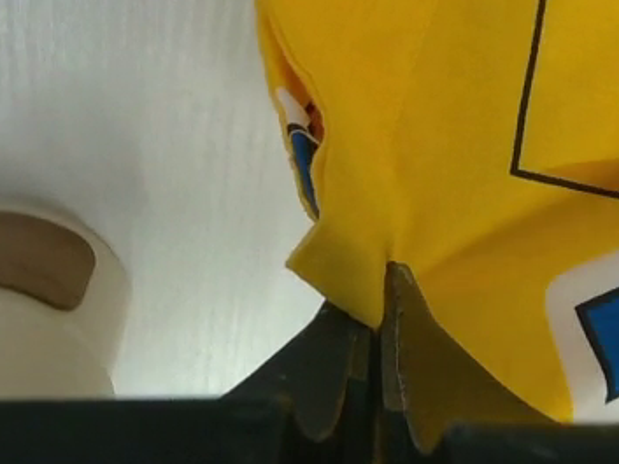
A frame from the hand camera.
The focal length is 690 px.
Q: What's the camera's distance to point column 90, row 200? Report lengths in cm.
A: 20.3 centimeters
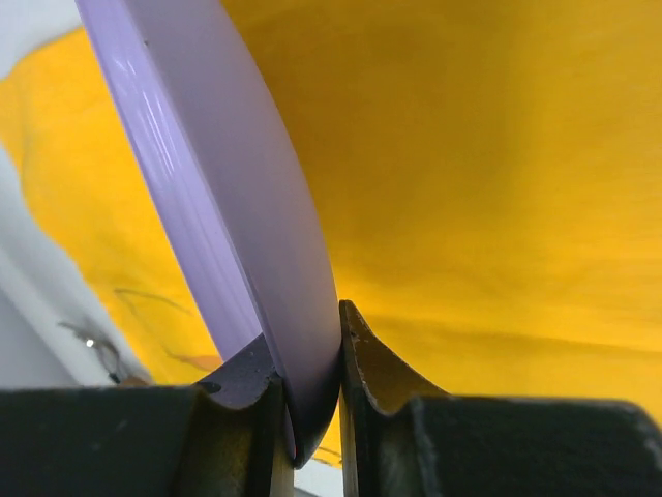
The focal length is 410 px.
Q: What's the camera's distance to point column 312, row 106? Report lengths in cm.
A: 18.1 centimeters
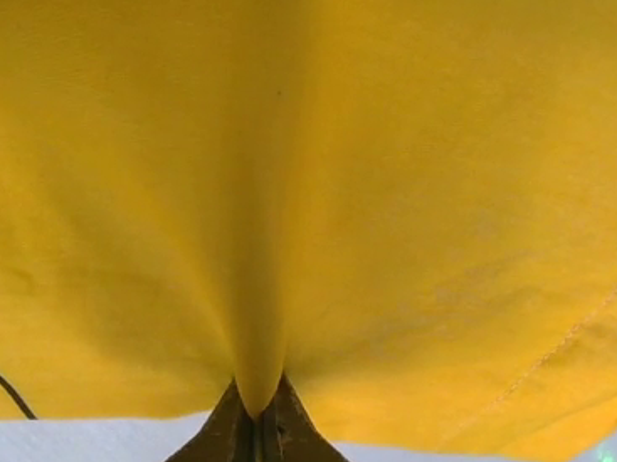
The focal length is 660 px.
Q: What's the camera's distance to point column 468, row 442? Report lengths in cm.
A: 17.1 centimeters
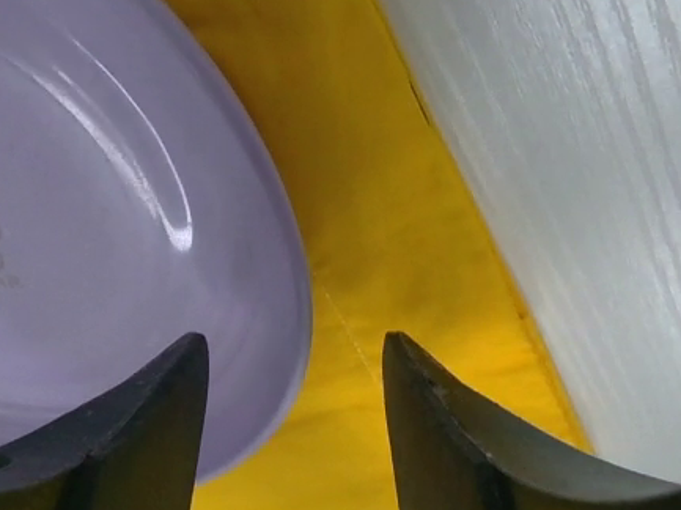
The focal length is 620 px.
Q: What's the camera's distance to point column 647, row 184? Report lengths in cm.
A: 13.3 centimeters
